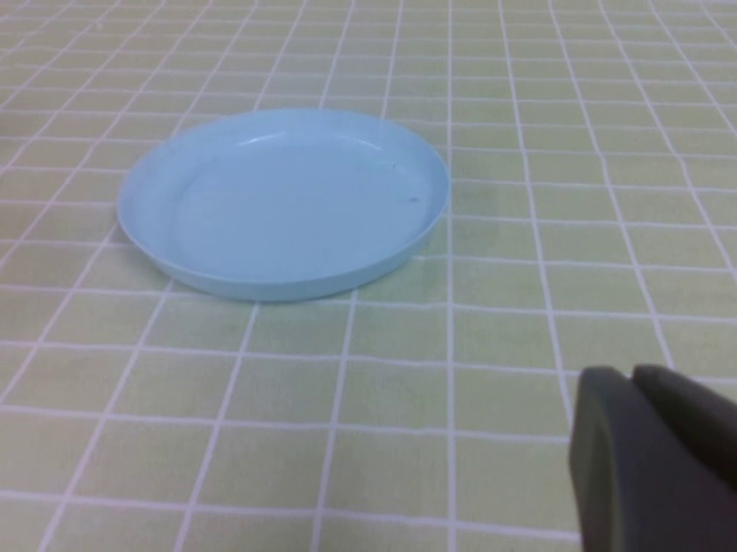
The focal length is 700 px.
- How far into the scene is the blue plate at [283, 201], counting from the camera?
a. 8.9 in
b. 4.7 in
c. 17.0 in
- c. 17.0 in
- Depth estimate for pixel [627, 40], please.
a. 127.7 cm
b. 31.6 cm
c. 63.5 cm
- c. 63.5 cm
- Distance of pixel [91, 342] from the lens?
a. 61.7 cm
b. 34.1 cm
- b. 34.1 cm
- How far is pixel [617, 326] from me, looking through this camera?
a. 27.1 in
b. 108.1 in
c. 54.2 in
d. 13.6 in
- d. 13.6 in
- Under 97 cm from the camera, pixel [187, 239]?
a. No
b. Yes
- b. Yes
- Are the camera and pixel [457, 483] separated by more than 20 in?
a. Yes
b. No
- b. No
